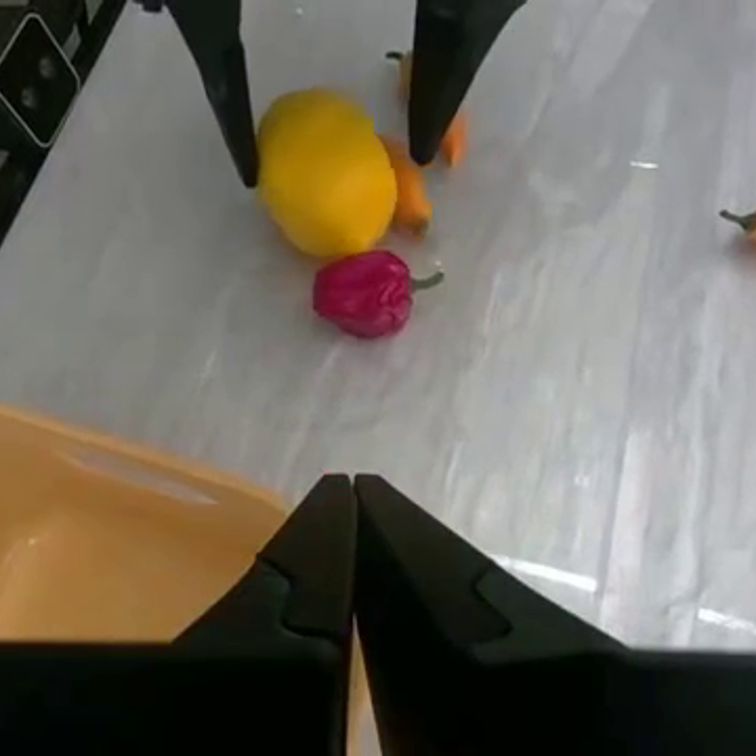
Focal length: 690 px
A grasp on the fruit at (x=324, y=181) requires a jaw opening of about 47 millimetres.
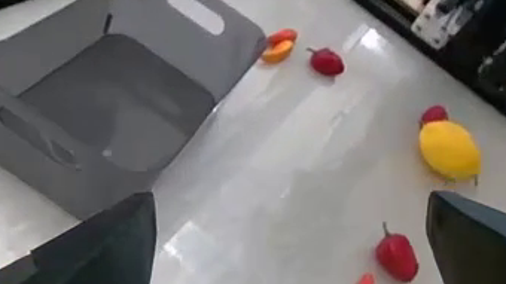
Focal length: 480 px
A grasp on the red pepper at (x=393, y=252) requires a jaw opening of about 37 millimetres.
